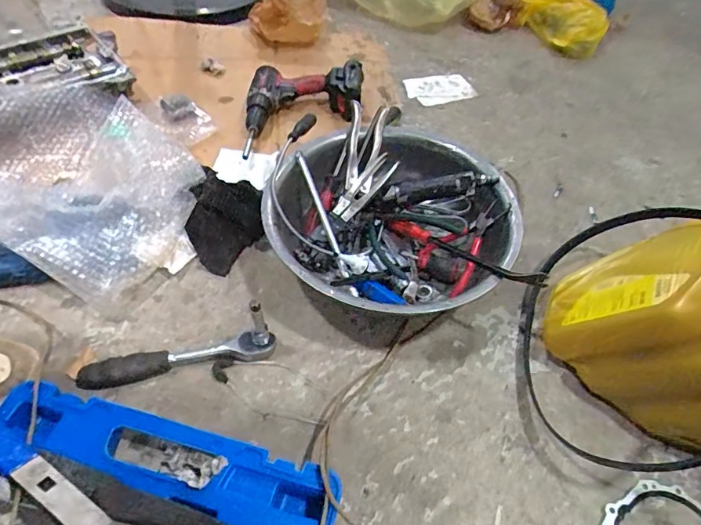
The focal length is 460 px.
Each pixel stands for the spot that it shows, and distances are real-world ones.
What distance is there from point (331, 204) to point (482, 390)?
0.361 meters

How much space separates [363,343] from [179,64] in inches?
31.51

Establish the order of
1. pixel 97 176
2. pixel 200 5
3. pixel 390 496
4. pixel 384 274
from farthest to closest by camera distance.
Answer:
pixel 200 5 → pixel 97 176 → pixel 384 274 → pixel 390 496

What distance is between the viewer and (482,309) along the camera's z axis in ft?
2.315

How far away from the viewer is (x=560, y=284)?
704 millimetres

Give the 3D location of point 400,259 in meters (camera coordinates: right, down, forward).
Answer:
(0.079, -0.004, 0.733)

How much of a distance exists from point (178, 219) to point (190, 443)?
1.115ft

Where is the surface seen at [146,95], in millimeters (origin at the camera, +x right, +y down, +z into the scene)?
(-422, -346, 960)

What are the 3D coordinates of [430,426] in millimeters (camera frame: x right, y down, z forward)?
(101, 209, 591)

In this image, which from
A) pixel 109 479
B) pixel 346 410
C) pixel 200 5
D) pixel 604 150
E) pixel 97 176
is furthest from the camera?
pixel 200 5

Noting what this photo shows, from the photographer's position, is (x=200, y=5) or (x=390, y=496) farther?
(x=200, y=5)

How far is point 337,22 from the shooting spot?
121.6cm

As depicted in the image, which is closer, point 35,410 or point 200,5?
point 35,410

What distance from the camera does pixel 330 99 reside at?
3.158ft

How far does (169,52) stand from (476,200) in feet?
2.634

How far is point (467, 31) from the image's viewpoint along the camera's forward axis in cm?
129.4

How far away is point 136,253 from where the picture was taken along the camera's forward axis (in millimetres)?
658

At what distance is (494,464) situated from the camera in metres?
0.566

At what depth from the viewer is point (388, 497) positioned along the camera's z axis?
0.538 m

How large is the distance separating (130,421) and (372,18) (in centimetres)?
112.9

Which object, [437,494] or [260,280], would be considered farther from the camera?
[260,280]

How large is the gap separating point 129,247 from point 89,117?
35.4 cm

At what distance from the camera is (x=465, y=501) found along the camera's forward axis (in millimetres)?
539
